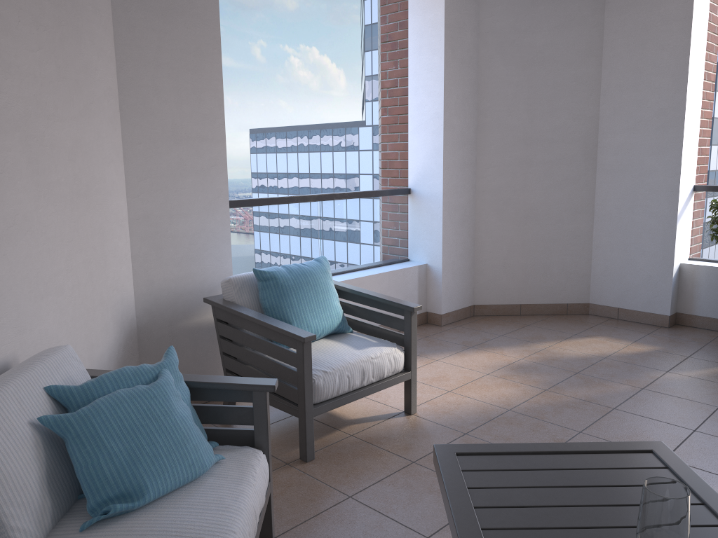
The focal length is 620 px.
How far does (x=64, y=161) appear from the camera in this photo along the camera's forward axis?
2.41m

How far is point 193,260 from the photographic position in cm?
335

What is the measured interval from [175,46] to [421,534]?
2540 millimetres

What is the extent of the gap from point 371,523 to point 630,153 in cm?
381

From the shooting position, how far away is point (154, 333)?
3233mm

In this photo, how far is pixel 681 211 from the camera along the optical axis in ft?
15.7

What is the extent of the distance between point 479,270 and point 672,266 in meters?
1.47

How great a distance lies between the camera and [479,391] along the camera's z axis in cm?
363

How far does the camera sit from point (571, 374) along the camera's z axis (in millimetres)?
3882

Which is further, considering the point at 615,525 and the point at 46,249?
the point at 46,249

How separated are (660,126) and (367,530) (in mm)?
3906

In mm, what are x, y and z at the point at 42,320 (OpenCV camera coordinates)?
(-1131, 184, 2222)

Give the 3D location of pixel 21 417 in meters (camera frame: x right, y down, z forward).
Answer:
(-0.90, 0.39, 1.65)

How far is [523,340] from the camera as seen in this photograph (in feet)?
15.2

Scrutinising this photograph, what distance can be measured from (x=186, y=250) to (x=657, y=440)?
2.54 metres

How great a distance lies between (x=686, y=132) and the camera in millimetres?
4649

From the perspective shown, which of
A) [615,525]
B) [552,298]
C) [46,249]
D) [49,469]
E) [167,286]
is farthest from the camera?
[552,298]

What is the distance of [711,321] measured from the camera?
4799 millimetres

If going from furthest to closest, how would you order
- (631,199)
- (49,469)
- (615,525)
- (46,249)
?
(631,199) → (46,249) → (49,469) → (615,525)

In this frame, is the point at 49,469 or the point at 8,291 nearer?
the point at 49,469

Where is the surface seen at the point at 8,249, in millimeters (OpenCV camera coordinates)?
(-1134, -65, 2010)

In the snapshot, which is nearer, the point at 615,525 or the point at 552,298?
the point at 615,525

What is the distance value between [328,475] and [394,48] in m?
3.53
